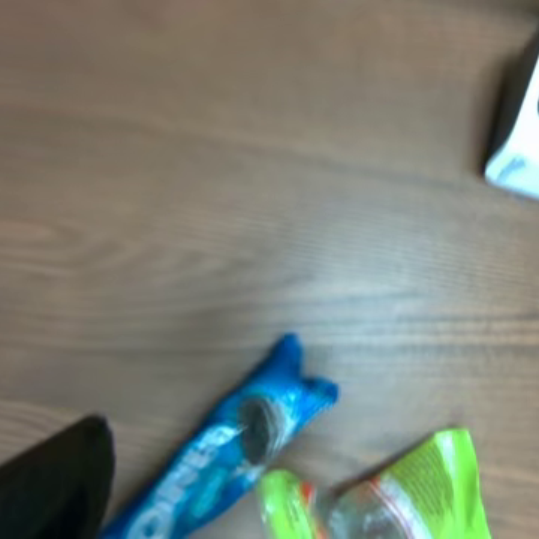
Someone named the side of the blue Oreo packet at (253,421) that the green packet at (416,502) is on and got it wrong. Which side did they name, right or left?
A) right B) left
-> B) left
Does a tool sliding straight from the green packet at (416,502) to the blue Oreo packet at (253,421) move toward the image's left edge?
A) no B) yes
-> B) yes
